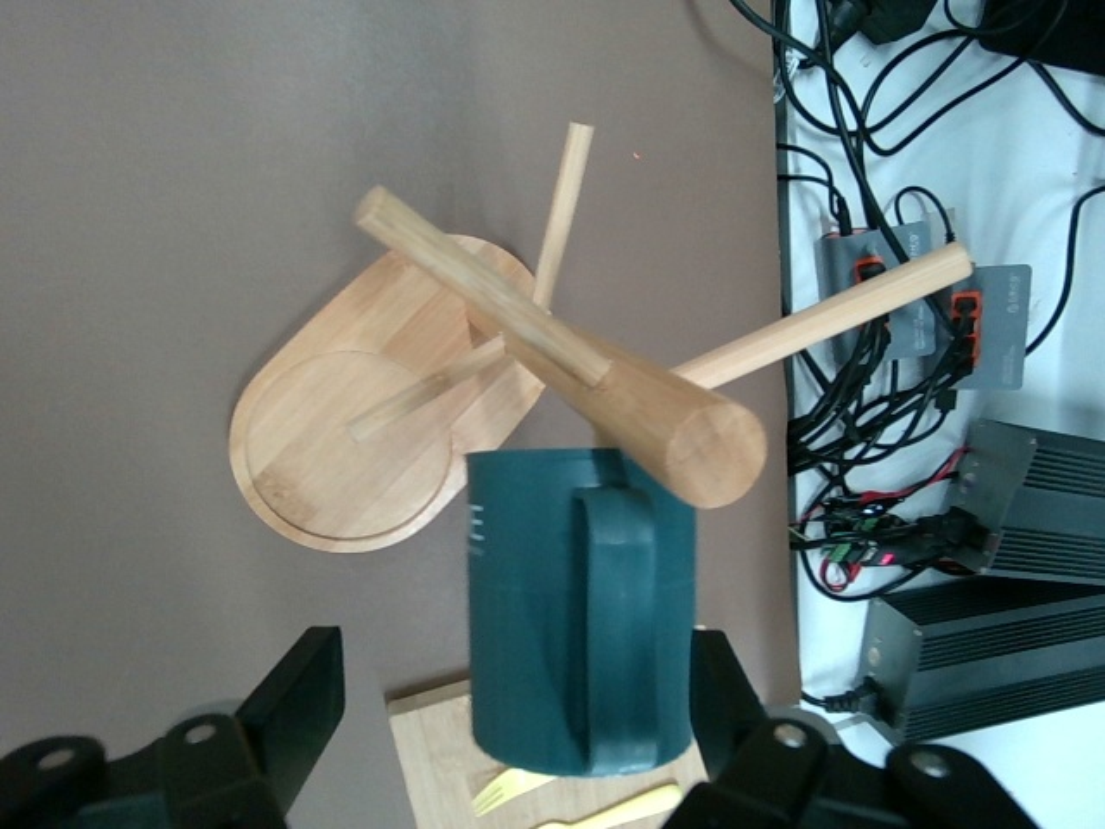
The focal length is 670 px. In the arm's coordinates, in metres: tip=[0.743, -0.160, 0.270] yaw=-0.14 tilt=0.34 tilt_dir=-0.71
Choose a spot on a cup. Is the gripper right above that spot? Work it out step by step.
Cup: pixel (577, 631)
Where the gripper would land: (481, 588)
Gap right in the picture ≈ 0.022 m
Gap up in the picture ≈ -0.003 m
Picture right, in the arm's axes = (cos(yaw), sin(yaw)) = (cos(-0.14), sin(-0.14)) = (0.990, -0.140)
Picture up, in the arm's axes = (-sin(yaw), cos(yaw)) = (0.140, 0.990)
Move = gap right × picture right + gap up × picture up = 0.022 × (0.990, -0.140) + (-0.003) × (0.140, 0.990) = (0.021, -0.006) m
Goal = tip + move = (0.743, -0.160) + (0.021, -0.006) = (0.764, -0.166) m
Length of the move = √(0.021² + (-0.006)²) = 0.022 m
Lined up (within 0.02 m)? 0.022 ≥ 0.02, so no
